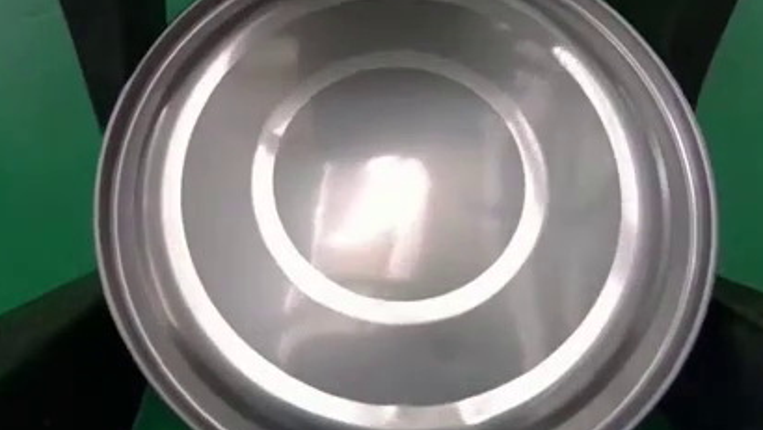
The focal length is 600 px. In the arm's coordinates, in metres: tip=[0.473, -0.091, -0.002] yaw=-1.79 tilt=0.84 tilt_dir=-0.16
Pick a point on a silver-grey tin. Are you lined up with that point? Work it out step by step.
Silver-grey tin: at (408, 218)
Where the gripper would land if it went straight down: (400, 276)
Gap right in the image ≈ 0.000 m
Gap up in the image ≈ -0.002 m
Image right, in the arm's axes = (cos(yaw), sin(yaw)) = (cos(-1.79), sin(-1.79)) = (-0.217, -0.976)
Image up, in the arm's axes = (-sin(yaw), cos(yaw)) = (0.976, -0.217)
Move = gap right * image right + gap up * image up = 0.000 * (-0.217, -0.976) + (-0.002) * (0.976, -0.217) = (-0.002, 0.000) m
New position = tip + move = (0.473, -0.091) + (-0.002, 0.000) = (0.471, -0.091) m
Distance to move = sqrt((-0.002)^2 + 0.000^2) = 0.002 m
Lined up (within 0.02 m)? 0.002 < 0.02, so yes
